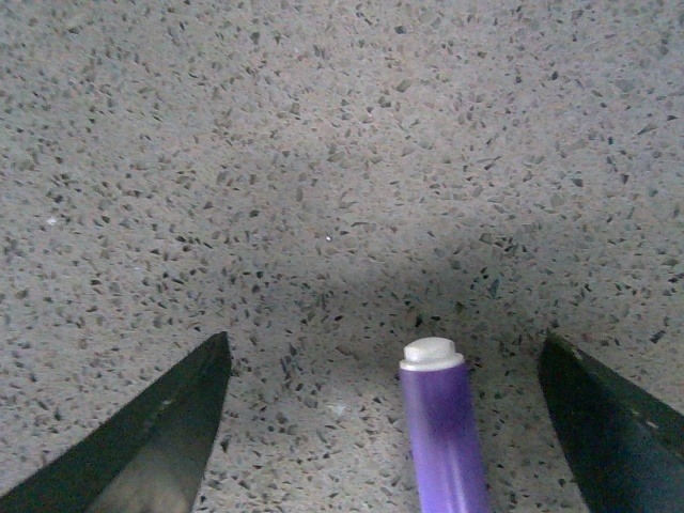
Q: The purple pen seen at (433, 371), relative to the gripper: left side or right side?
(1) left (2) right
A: 2
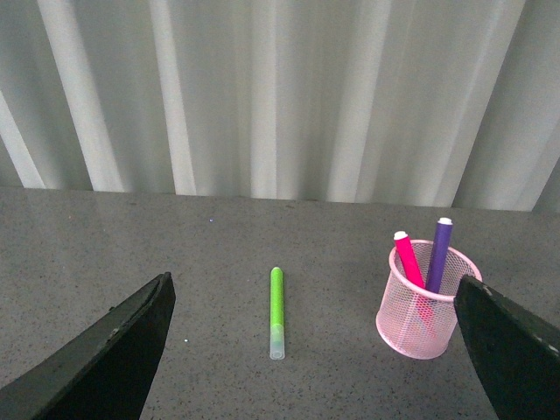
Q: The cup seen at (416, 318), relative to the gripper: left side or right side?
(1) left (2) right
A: 2
